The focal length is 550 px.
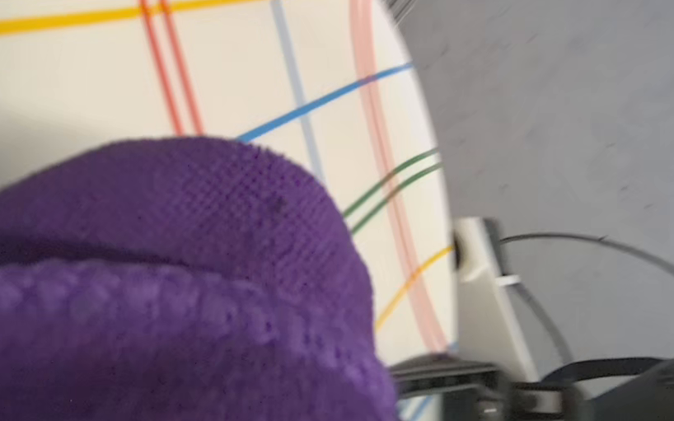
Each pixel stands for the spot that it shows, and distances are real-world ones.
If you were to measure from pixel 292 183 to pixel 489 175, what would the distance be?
0.794 metres

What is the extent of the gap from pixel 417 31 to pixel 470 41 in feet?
0.275

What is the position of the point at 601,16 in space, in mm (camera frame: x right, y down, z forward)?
(332, -240, 764)

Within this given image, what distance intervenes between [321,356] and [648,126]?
78.3 centimetres

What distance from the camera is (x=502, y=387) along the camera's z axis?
11.09 inches

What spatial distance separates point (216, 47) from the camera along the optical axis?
156 mm

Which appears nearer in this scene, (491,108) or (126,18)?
(126,18)

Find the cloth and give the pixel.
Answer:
(31,394)

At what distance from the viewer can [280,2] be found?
180 mm

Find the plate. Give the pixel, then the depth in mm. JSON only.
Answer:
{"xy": [202, 35], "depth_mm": 151}

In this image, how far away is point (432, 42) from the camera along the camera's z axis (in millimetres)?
873

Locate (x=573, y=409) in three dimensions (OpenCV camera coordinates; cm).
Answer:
(9.9, 7.9, 27.9)

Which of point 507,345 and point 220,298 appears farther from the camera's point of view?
point 507,345

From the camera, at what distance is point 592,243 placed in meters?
0.780

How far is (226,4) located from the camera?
6.25 inches

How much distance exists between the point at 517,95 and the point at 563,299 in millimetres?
258

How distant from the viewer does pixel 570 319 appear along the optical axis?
2.610 ft

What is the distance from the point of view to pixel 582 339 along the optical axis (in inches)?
31.20
